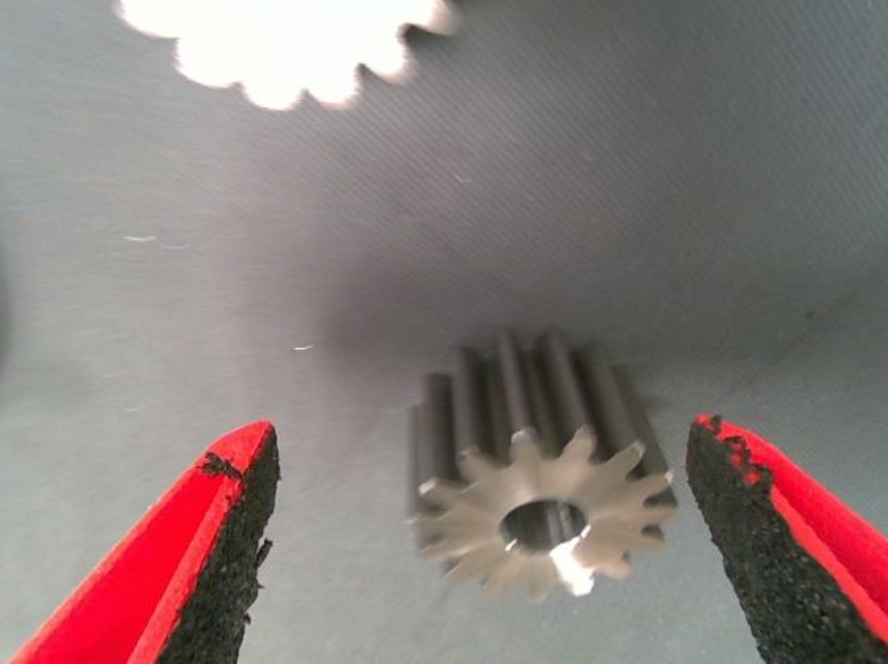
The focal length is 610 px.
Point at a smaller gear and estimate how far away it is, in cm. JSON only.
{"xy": [519, 509], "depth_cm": 11.7}
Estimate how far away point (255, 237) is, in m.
0.107
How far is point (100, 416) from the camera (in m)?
0.132
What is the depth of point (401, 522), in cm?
15.6
